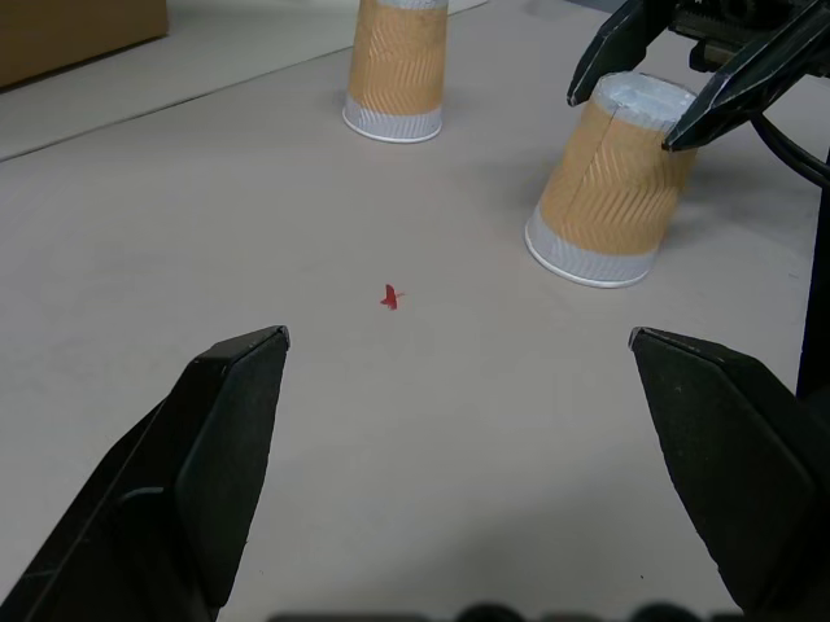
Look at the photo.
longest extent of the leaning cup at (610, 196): 97 mm
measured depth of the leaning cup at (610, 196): 234 mm
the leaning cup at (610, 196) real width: 62 mm
